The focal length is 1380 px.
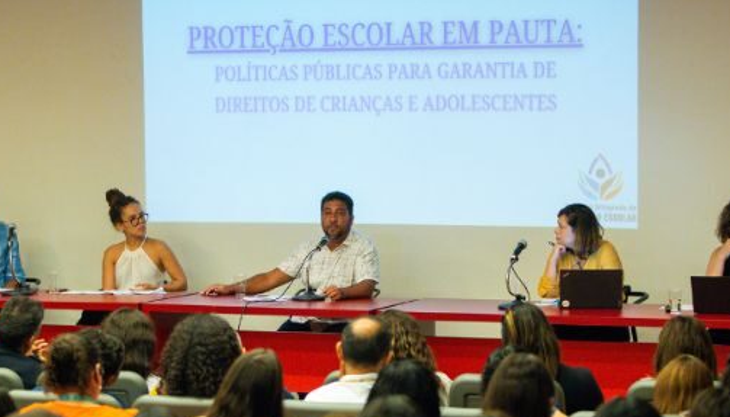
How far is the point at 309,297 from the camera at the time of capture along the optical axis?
24.3ft

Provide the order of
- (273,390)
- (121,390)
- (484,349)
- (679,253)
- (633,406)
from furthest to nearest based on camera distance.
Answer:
(679,253), (484,349), (121,390), (273,390), (633,406)

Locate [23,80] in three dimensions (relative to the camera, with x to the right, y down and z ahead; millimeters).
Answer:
(-2324, -870, 9334)

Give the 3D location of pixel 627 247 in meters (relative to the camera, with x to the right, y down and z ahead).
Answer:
(1.57, 0.24, 8.29)

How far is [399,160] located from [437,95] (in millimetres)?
472

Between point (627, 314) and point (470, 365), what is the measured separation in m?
0.83

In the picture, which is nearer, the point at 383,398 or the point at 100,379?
the point at 383,398

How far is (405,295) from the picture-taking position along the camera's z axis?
8.70 metres

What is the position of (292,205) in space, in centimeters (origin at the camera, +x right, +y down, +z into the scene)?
(-47, -2, 882)

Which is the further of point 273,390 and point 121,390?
point 121,390

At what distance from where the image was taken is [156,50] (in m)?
8.99

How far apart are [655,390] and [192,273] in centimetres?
533

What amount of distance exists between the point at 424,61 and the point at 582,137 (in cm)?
108

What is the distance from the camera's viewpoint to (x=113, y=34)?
9.10 m

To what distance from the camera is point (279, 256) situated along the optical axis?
29.1ft

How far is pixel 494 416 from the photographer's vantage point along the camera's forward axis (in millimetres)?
2554

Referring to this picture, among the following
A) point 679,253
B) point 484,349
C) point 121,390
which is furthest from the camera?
point 679,253

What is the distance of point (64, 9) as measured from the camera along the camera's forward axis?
30.2ft

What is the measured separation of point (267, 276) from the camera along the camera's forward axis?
7.99 m

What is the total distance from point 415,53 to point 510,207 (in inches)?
43.7

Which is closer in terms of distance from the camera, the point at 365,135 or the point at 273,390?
the point at 273,390

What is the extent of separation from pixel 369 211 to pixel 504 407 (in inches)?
206

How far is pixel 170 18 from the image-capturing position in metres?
8.95
